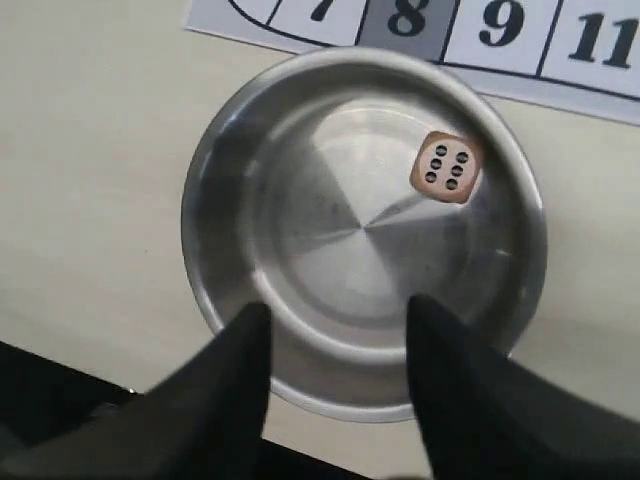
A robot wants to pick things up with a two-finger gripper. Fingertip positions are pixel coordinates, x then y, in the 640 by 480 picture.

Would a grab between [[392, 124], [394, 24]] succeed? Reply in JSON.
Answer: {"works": true}

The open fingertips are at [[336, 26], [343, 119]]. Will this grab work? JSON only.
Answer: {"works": true}

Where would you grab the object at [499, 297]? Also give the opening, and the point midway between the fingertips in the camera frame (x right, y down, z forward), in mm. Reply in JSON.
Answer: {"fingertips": [[346, 36], [350, 108]], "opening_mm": 37, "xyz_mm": [15, -77, 257]}

